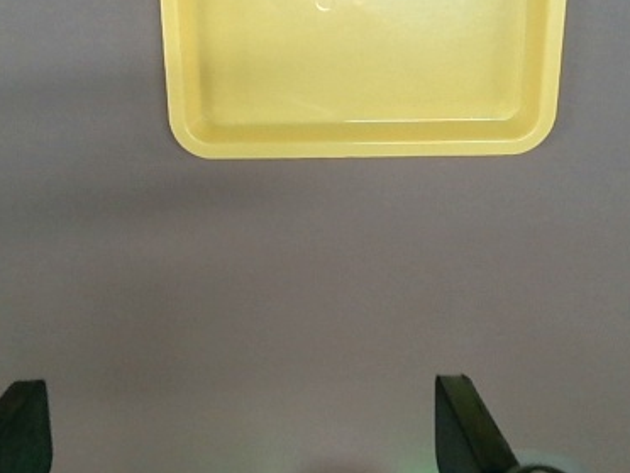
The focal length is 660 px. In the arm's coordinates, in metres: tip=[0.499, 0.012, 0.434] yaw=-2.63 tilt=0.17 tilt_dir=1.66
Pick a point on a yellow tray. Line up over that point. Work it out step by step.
Yellow tray: at (366, 138)
Where the gripper would land: (303, 86)
Error right in the picture ≈ 0.055 m
Error up in the picture ≈ -0.042 m
Picture right, in the arm's axes = (cos(yaw), sin(yaw)) = (cos(-2.63), sin(-2.63)) = (-0.872, -0.490)
Picture up, in the arm's axes = (-sin(yaw), cos(yaw)) = (0.490, -0.872)
Move = error right × picture right + error up × picture up = 0.055 × (-0.872, -0.490) + (-0.042) × (0.490, -0.872) = (-0.069, 0.010) m
Goal = tip + move = (0.499, 0.012) + (-0.069, 0.010) = (0.430, 0.022) m
Distance to move = √((-0.069)² + 0.010²) = 0.070 m
Lined up before the move (within 0.02 m)? 0.070 ≥ 0.02, so no
